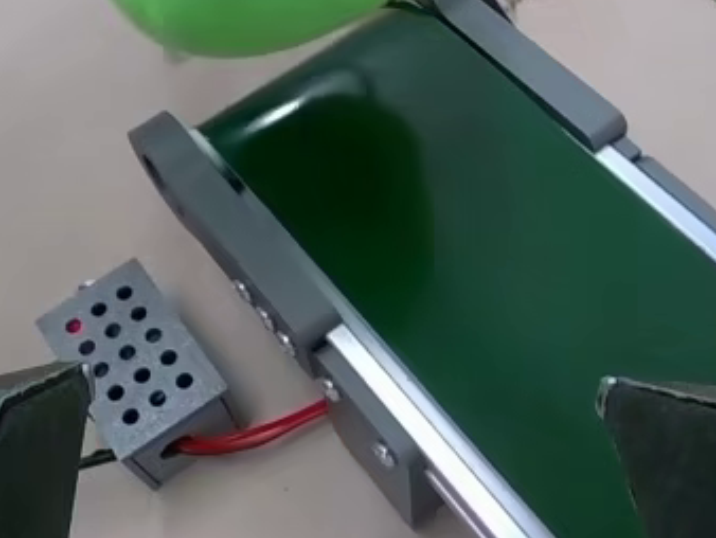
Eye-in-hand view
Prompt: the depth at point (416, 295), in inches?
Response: 8.2

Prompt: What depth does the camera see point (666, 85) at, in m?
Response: 0.327

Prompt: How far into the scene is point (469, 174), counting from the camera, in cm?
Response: 22.7

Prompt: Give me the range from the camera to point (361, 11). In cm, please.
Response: 18.3

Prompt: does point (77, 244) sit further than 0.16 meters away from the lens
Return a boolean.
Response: true

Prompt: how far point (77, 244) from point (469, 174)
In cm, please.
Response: 15.1

